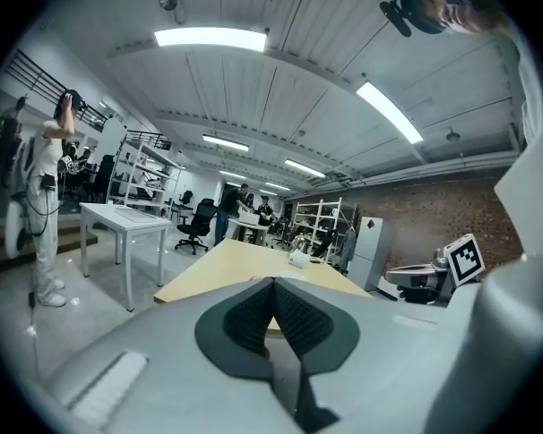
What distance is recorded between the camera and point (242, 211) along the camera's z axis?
302.0 cm

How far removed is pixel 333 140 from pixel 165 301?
322.4cm

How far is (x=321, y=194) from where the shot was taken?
212.93 inches

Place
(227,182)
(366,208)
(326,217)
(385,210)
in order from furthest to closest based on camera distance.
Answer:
(227,182) → (326,217) → (366,208) → (385,210)

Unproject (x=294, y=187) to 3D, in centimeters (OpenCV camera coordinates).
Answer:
(94.6, -122.5, 547.0)

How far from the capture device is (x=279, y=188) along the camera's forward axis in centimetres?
559.0

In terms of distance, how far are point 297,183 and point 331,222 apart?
2.19m

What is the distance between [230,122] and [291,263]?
3.08 meters

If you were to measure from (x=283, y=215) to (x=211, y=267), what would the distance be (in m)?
5.20

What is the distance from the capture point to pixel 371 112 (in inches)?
55.58

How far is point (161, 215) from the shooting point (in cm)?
364.4

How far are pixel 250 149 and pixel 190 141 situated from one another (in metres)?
2.17

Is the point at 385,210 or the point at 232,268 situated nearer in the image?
the point at 232,268

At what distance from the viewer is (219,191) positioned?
5692 millimetres

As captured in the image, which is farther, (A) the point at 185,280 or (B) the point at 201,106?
(B) the point at 201,106

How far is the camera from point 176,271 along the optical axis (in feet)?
5.13

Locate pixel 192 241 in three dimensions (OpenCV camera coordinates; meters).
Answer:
(-1.562, 0.485, 2.428)

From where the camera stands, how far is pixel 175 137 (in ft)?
10.83

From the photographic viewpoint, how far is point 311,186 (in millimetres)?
5281

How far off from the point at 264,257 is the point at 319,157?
3.03 metres

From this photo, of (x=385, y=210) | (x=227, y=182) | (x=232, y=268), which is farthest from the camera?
(x=227, y=182)

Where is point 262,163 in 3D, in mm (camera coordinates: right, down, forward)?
(-304, -1932, 4638)
